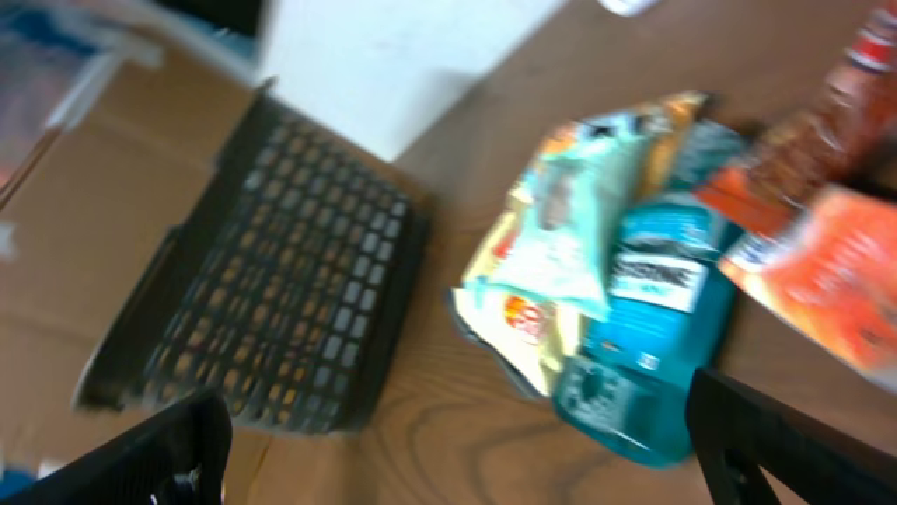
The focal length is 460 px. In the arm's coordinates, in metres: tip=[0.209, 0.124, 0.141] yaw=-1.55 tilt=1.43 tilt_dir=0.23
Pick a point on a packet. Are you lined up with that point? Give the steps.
Packet: pixel (817, 272)
Going straight down, the gripper lands: below the image
Gap right in the image ≈ 0.057 m
Gap up in the image ≈ 0.075 m
Image right, in the arm's axes = (cos(yaw), sin(yaw)) = (cos(-1.55), sin(-1.55)) = (0.021, -1.000)
Image up, in the arm's axes = (-sin(yaw), cos(yaw)) = (1.000, 0.021)
Move = gap right * image right + gap up * image up = 0.057 * (0.021, -1.000) + 0.075 * (1.000, 0.021) = (0.076, -0.055) m
New position = tip + move = (0.209, 0.124) + (0.076, -0.055) = (0.285, 0.069) m
Length of the move = sqrt(0.076^2 + (-0.055)^2) = 0.094 m
Lined up (within 0.02 m)? 0.094 >= 0.02, so no
